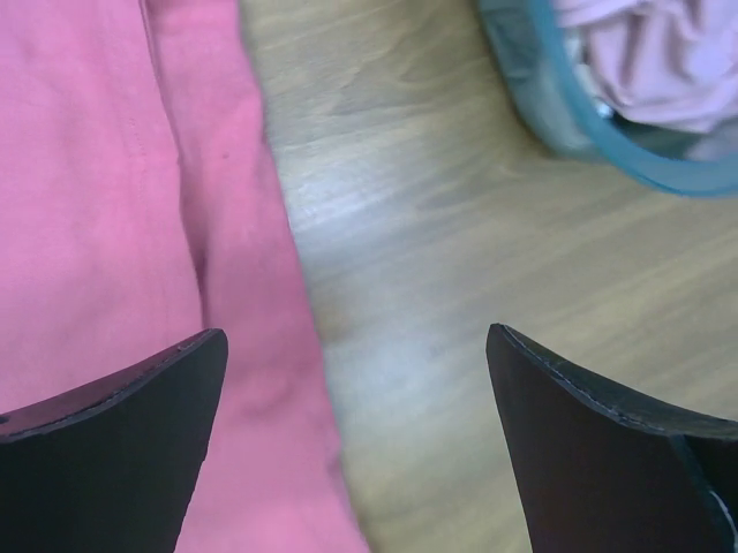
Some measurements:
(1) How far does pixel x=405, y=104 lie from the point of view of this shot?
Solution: It's about 22.5 cm away.
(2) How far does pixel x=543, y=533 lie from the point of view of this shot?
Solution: It's about 10.3 cm away.
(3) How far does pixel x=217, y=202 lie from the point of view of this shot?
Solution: It's about 20.2 cm away.
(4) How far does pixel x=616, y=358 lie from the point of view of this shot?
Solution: It's about 27.3 cm away.
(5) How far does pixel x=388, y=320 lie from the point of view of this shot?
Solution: It's about 22.9 cm away.
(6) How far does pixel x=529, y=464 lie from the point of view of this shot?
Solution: It's about 11.1 cm away.
